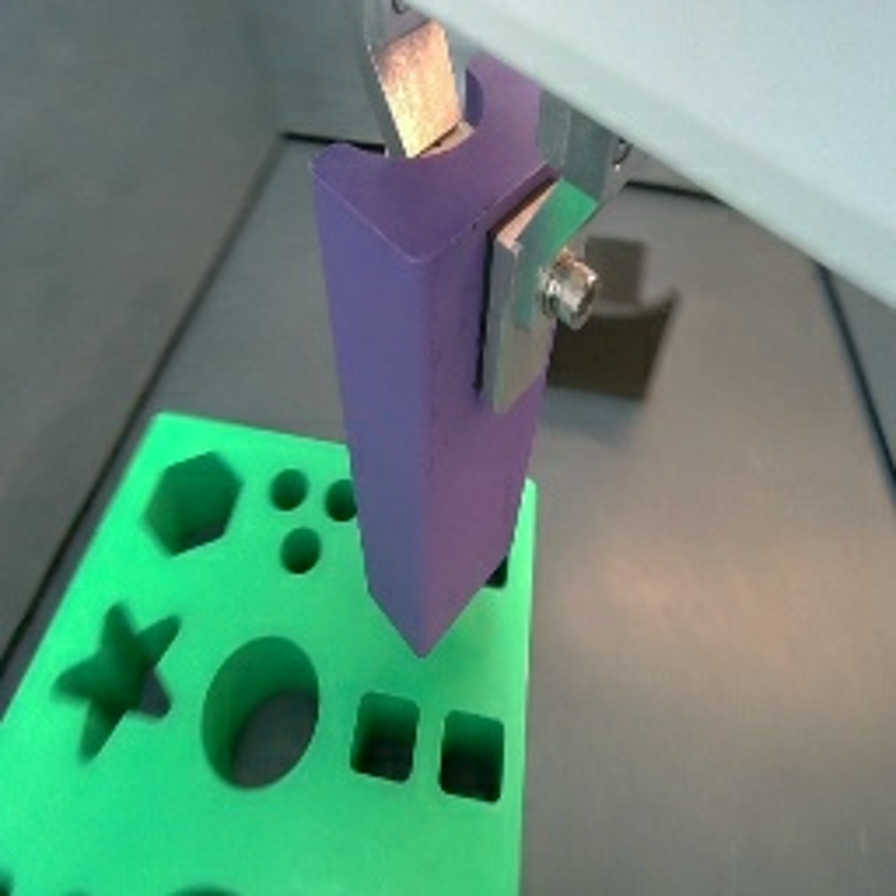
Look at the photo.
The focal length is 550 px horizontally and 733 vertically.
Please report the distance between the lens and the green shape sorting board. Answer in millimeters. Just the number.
261

